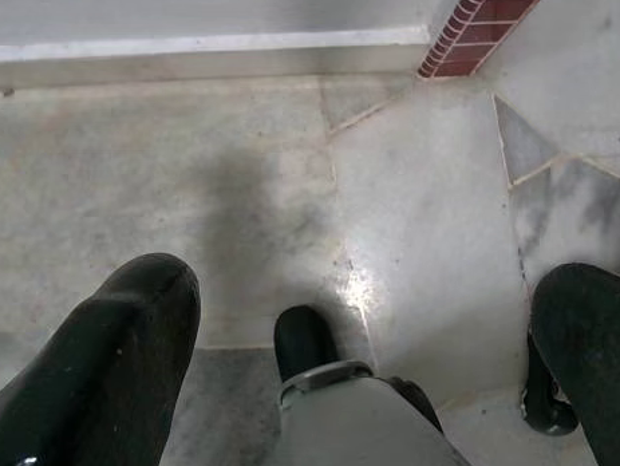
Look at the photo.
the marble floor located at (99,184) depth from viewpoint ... 65.6 cm
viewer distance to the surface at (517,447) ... 63.6 cm
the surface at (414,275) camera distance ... 64.9 cm
